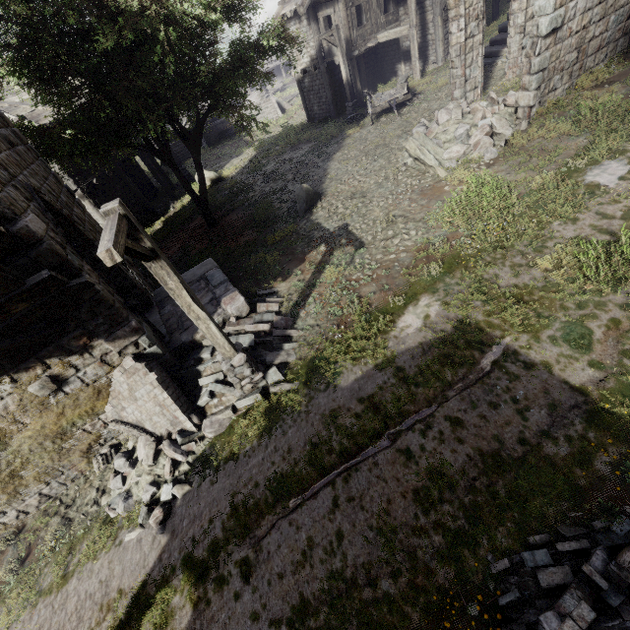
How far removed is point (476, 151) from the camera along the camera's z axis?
10055mm

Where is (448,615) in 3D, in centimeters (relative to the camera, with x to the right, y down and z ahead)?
(168, 379, 397)

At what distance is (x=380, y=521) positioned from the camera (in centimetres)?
477

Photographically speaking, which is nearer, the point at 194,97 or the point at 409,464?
the point at 409,464

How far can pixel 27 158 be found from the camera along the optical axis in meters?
7.77

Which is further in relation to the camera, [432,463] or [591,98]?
[591,98]

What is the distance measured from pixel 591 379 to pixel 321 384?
4595mm

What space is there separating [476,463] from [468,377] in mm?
1474

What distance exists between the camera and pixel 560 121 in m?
9.07

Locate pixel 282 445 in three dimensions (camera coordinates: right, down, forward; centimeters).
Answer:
(-65, 258, 623)

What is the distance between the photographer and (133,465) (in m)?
7.05

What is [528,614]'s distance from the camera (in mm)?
3617

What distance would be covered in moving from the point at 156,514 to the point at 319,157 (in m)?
16.2

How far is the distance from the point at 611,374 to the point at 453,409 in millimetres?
2345

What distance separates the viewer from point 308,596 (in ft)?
14.8

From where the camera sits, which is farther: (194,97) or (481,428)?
(194,97)

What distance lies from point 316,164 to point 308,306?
10.2 m

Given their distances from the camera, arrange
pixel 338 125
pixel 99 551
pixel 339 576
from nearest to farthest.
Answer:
pixel 339 576, pixel 99 551, pixel 338 125

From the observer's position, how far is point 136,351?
23.6 ft

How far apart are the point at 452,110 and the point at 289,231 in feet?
23.5

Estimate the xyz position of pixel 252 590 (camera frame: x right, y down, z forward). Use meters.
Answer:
(-0.96, 4.24, 4.86)

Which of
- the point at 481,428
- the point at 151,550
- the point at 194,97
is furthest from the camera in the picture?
the point at 194,97

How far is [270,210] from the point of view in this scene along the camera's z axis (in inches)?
539
